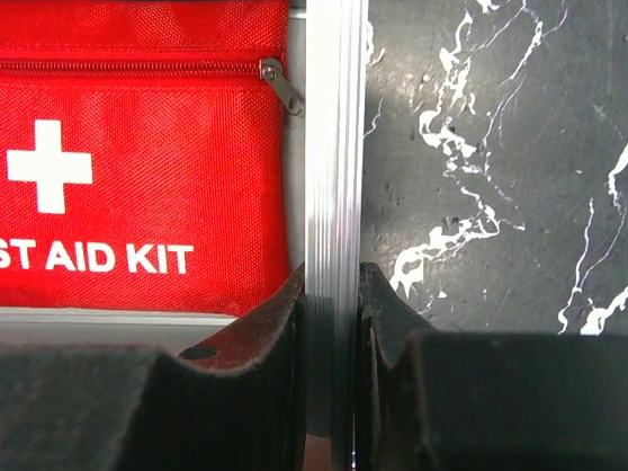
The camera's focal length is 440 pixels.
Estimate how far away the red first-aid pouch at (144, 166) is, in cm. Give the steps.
Actual size ≈ 12.8 cm
Edge pixels: (144, 0), (144, 309)
Size in pixels = 309 - 0 = 309 px
Distance from the camera = focal length · actual size / size in pixels = 440 · 12.8 / 309 = 18.2 cm
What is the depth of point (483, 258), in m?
0.227
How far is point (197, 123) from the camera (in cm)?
18.0
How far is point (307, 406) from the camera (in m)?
0.110
